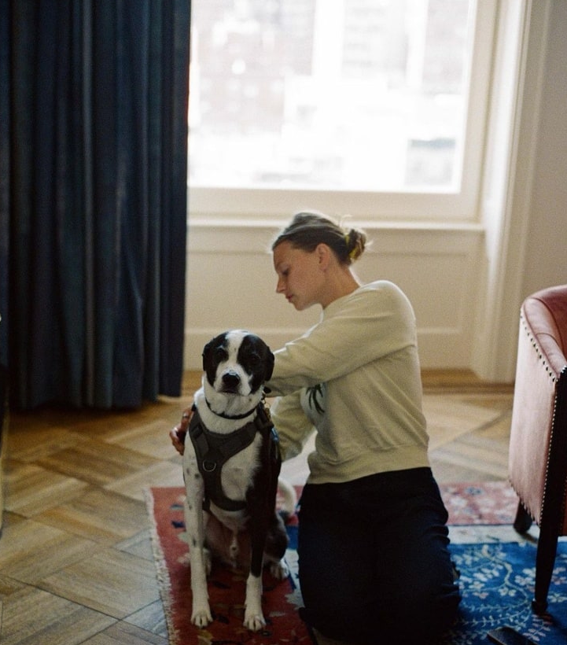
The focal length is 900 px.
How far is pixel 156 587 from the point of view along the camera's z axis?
2.11 meters

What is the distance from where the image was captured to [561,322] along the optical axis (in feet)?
7.64

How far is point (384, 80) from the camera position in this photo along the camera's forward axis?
3.80 meters

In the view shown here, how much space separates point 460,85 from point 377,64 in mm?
371

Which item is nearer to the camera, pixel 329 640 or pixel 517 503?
pixel 329 640

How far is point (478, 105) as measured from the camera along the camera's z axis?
383 cm

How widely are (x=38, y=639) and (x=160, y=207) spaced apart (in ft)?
5.64

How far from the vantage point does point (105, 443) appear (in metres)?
3.02

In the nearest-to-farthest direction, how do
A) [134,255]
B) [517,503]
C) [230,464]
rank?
[230,464]
[517,503]
[134,255]

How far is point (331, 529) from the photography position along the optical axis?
1.97 m

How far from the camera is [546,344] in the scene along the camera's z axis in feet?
7.01

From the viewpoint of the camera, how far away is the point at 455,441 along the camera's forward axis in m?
3.18

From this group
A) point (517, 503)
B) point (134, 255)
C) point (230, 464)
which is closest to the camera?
point (230, 464)

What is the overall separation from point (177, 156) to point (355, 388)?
1507 millimetres

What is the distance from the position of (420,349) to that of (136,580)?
83.5 inches

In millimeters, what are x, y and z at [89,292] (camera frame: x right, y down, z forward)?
(-687, -107, 3180)

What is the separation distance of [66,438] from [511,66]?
7.33ft

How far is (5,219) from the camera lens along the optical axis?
10.1 feet

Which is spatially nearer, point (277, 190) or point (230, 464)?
point (230, 464)

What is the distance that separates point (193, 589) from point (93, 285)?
149cm

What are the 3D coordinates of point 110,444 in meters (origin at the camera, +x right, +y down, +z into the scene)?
(-0.58, 0.41, 3.02)

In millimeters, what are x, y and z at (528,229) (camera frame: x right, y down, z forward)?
(1008, -383, 3697)

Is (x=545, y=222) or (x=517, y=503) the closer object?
(x=517, y=503)
